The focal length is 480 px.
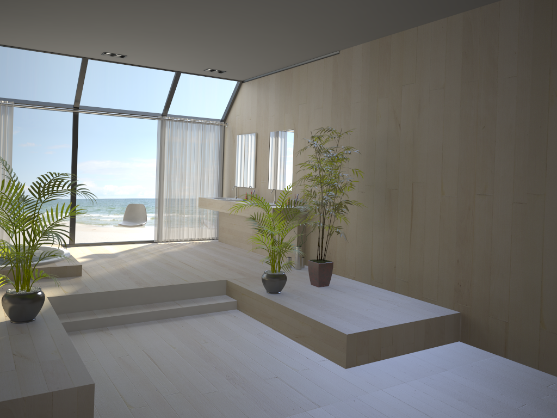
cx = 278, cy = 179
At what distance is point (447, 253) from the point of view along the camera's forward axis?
4.53 m

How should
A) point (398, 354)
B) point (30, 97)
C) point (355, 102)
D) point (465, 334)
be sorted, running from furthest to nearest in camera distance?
1. point (30, 97)
2. point (355, 102)
3. point (465, 334)
4. point (398, 354)

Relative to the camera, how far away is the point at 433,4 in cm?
428

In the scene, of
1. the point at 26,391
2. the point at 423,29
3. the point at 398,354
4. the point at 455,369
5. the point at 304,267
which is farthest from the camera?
the point at 304,267

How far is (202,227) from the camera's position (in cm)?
835

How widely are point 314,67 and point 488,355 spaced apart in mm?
3996

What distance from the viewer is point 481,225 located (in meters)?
4.24

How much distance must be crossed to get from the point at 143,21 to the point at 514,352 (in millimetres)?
4676

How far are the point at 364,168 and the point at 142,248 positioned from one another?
3.80 metres

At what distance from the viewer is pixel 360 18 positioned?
186 inches

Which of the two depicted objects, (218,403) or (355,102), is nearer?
(218,403)

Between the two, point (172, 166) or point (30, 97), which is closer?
point (172, 166)

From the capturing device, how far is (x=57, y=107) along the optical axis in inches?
282

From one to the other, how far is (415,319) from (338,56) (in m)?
3.31

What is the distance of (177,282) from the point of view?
5.19 m

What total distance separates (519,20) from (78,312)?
4704 mm

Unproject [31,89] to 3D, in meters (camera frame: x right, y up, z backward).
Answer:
(-8.27, 3.03, -16.14)

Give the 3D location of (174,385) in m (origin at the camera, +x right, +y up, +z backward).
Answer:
(-0.71, -1.40, -3.29)

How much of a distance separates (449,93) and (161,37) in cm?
329

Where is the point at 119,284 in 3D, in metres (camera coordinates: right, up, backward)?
(-1.65, -1.09, -5.01)

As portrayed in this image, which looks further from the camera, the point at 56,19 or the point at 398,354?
the point at 56,19

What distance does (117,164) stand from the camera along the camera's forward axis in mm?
17445

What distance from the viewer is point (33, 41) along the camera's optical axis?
19.6ft
